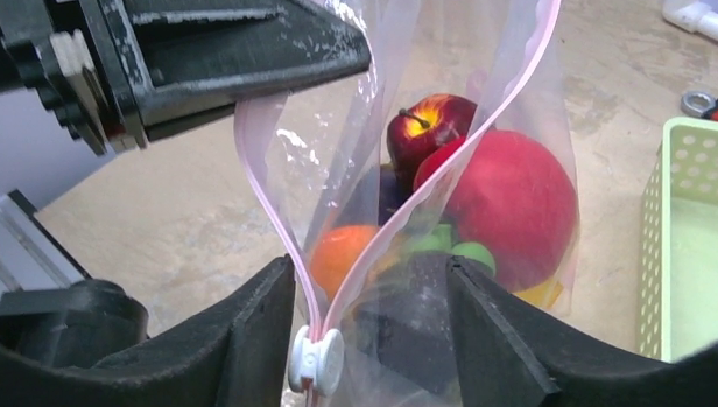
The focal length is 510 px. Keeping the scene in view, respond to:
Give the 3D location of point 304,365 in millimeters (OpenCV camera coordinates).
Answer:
(-14, 42, 133)

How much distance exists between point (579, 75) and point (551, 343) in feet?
1.792

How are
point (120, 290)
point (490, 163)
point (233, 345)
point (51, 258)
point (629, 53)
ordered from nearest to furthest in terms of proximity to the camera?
point (233, 345)
point (490, 163)
point (120, 290)
point (51, 258)
point (629, 53)

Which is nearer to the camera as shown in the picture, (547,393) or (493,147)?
(547,393)

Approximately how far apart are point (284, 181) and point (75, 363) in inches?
6.74

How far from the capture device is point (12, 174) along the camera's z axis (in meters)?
0.512

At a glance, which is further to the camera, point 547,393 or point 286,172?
point 286,172

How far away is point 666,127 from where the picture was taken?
388mm

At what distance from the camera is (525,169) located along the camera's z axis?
234 mm

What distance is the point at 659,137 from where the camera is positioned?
19.25 inches

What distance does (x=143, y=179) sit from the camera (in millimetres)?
524

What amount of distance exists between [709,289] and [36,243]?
585 millimetres

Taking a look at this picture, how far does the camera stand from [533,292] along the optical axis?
235 millimetres

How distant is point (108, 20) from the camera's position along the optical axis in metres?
0.132

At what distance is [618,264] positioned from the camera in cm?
40.9

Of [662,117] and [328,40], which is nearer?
[328,40]

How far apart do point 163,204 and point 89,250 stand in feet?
0.251

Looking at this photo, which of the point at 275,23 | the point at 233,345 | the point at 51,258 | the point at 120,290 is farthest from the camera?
the point at 51,258

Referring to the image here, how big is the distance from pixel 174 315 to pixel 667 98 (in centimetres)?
53.1

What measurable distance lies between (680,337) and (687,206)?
12.9cm

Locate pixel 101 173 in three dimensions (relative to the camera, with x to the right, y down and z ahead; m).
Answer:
(-0.268, -0.032, 0.535)

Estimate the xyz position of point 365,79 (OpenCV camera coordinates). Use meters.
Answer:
(0.002, -0.044, 0.181)

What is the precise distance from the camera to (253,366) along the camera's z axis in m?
0.096
